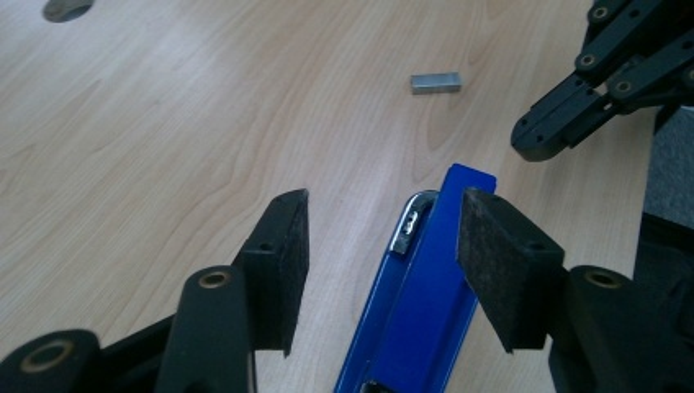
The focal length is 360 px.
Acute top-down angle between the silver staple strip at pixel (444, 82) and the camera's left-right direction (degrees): 6 degrees
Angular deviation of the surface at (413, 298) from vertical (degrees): 74 degrees
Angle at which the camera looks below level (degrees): 64 degrees
